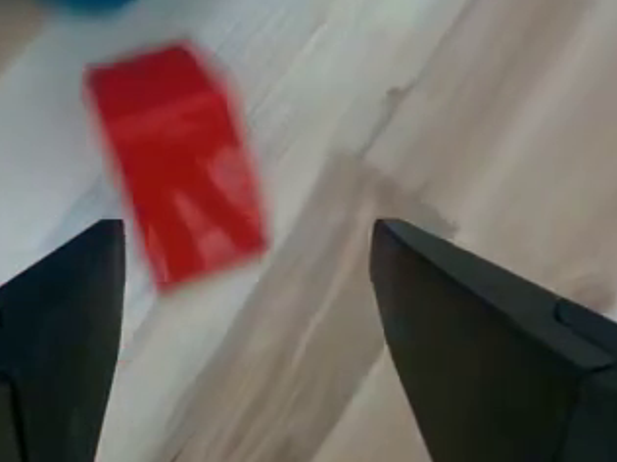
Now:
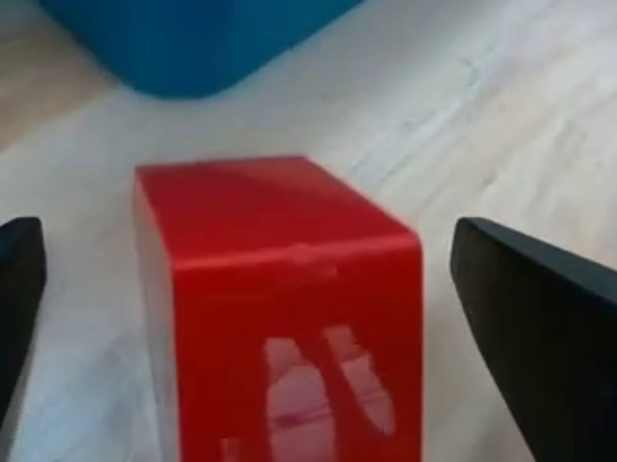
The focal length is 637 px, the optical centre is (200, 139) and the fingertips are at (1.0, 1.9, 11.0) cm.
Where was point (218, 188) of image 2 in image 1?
[133, 80]
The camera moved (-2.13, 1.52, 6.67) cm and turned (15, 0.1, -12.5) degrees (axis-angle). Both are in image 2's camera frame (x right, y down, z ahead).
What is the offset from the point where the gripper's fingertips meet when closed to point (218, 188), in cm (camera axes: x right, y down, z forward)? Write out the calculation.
Same point in image 1: (133, 80)
Lens distortion: small
With the camera's turn undone = (133, 80) rotated by (-15, -0.1, 12.5) degrees = (128, 233)
Parallax in x = 128 - 218 = -90 px
Pixels from centre = 128 - 200 = -72 px
Depth = (focal length * move right - pixels from centre * move ahead) / parallax = (637 * (-2.13) - (-72) * 6.67) / (-90) = (-1356.81 - (-480.24)) / (-90) = -876.57 / (-90) = 9.7 cm
Right of the camera = (x - centre x) * depth / focal length = (218 - 200) * 9.7 / 637 = 0.3 cm
Down from the camera = (y - centre y) * depth / focal length = (188 - 139) * 9.7 / 637 = 0.7 cm
From the fingertips = (right, down, depth) - fingertips = (0.3, 0.7, 9.7) - (1.0, 1.9, 11.0) = (-0.7, -1.2, -1.3) cm
Between the fingers? maybe
